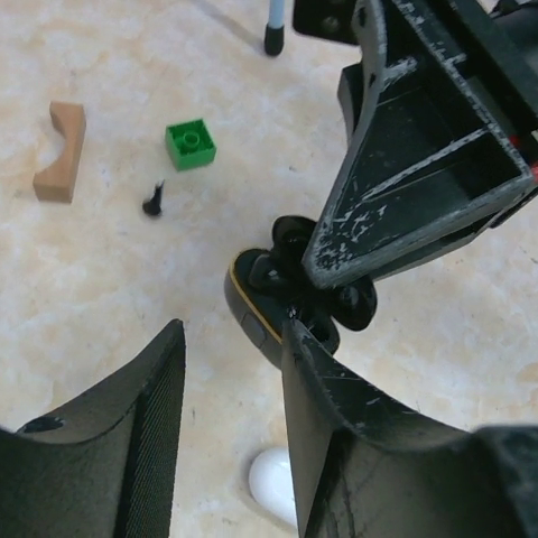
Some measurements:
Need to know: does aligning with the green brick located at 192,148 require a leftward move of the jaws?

Yes.

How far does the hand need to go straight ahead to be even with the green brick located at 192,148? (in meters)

0.242 meters.

